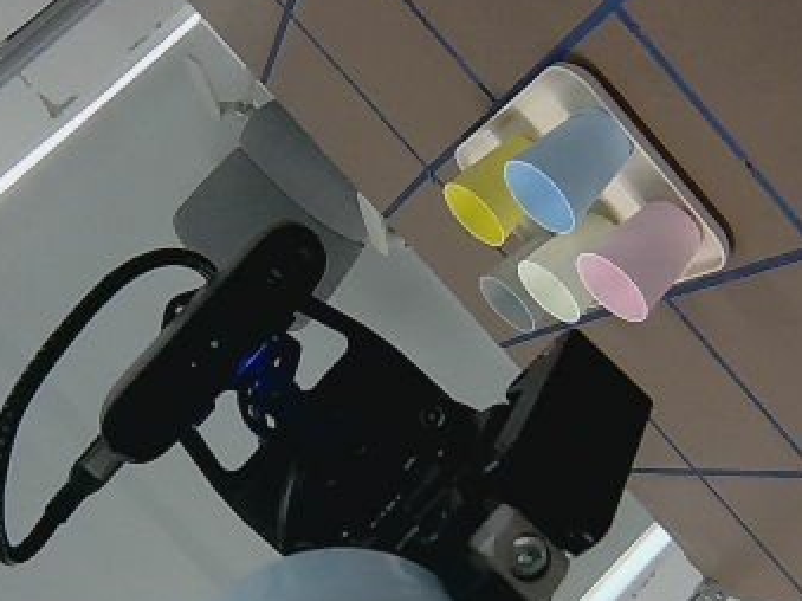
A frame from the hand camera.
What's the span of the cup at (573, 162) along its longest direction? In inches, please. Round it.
4 inches.
